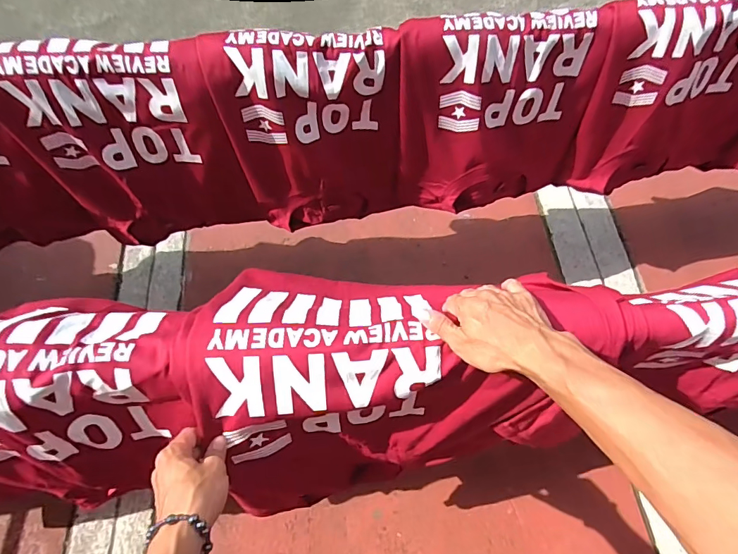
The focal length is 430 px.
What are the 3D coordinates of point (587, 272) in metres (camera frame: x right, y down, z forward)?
(0.584, -0.012, 1.132)

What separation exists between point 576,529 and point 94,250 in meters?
1.424

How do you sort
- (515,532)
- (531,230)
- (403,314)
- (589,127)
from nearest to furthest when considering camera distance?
(403,314) < (589,127) < (515,532) < (531,230)

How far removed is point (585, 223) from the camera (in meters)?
1.213

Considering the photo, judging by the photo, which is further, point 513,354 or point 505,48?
point 505,48

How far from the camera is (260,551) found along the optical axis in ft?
2.939

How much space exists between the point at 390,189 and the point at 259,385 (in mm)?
524

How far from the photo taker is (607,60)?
2.167 feet

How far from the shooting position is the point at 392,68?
65.7cm

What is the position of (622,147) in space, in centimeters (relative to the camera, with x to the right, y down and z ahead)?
(46.4, -23.6, 77.5)

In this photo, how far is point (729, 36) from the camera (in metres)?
0.646

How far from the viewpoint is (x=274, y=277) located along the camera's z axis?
2.084ft

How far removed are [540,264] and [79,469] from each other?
3.347 ft

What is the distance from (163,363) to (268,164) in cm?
42.1

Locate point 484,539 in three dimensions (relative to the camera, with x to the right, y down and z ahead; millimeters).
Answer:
(243, 548, 885)

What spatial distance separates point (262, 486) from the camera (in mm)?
562

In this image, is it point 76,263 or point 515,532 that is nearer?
point 515,532

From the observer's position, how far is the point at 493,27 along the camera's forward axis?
0.628 m

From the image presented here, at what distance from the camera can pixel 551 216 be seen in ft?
4.020

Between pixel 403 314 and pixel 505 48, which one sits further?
pixel 505 48

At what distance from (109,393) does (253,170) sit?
434 millimetres

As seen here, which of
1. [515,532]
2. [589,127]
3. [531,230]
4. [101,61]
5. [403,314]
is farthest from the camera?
[531,230]

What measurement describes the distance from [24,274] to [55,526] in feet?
2.254
